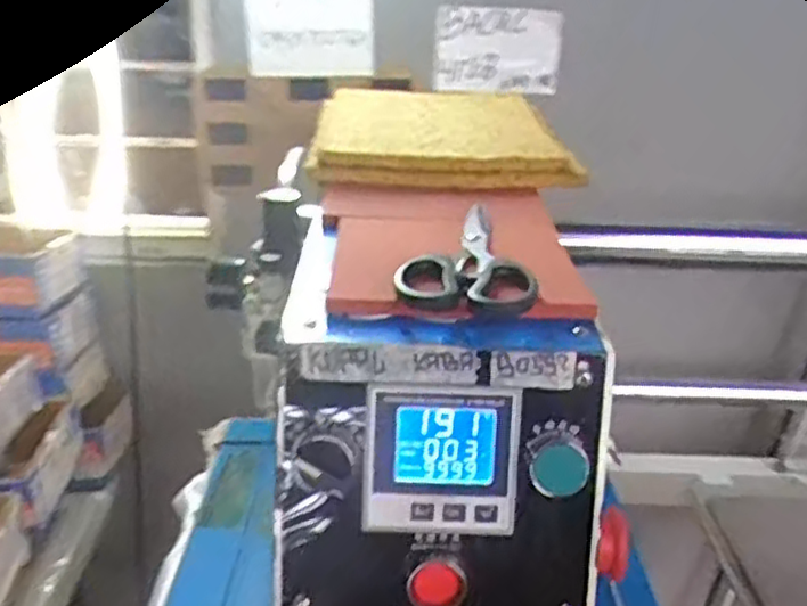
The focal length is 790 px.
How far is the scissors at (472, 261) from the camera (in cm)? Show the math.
Edge pixels: (396, 295), (490, 218)
Real size parallel to the image plane ≈ 6.8 cm
Apparent size = √((490 - 396)² + (295 - 218)²) = 122 px
Distance = focal length · real size / apparent size = 790 · 6.8 / 122 = 44.0 cm
